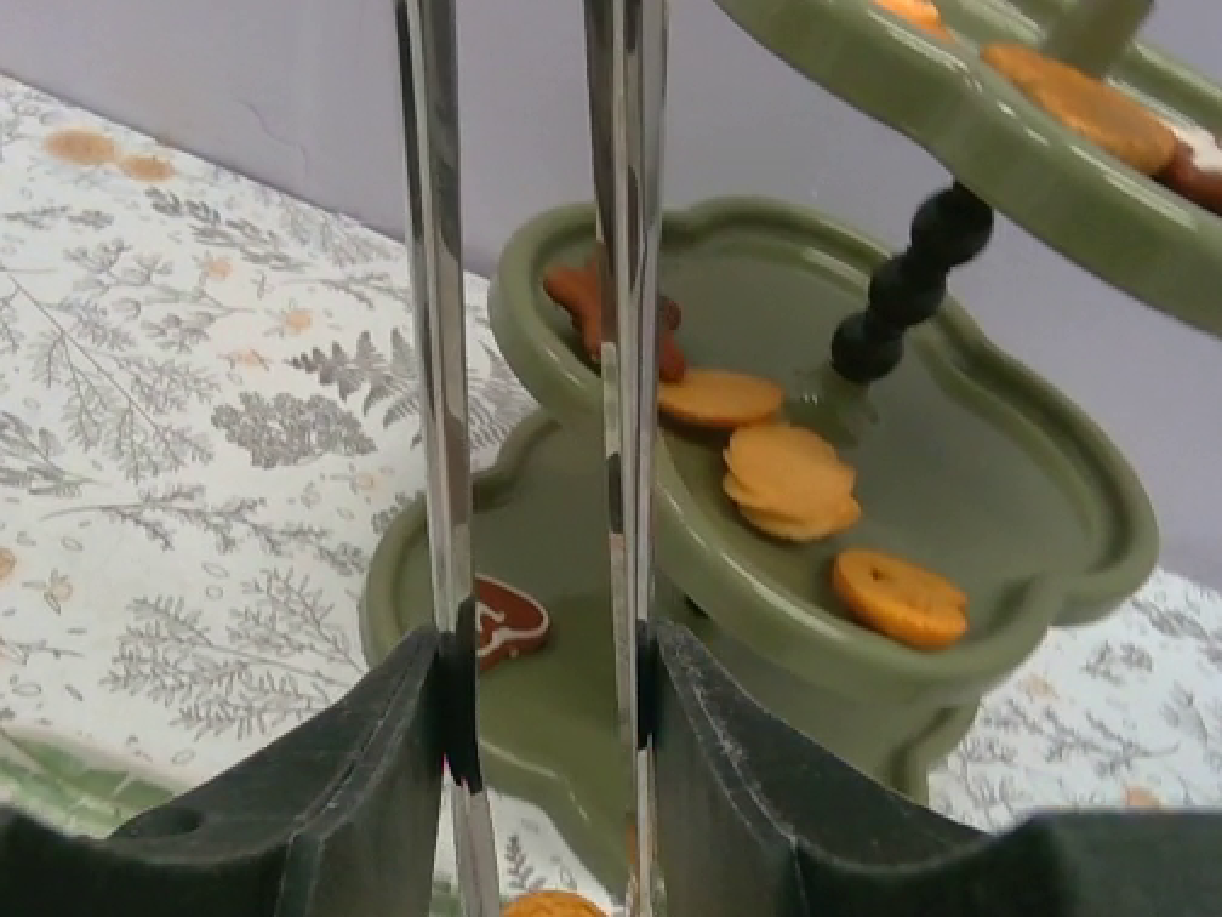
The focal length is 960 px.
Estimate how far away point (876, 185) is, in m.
0.482
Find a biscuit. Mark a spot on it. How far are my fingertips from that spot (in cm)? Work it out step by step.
Where the fingertips would meet: at (549, 647), depth ≈ 14.9 cm
Biscuit: at (1104, 115), depth ≈ 21.4 cm
Ahead = object depth - fingertip depth = 21.4 - 14.9 = 6.5 cm
Right of the fingertips ≈ 12.5 cm
Down from the fingertips ≈ -11.2 cm
Straight-line distance = √(ahead² + right² + down²) = √(6.5² + 12.5² + (-11.2)²) = 18.0 cm
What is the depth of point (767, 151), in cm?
48.7
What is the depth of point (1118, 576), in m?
0.303
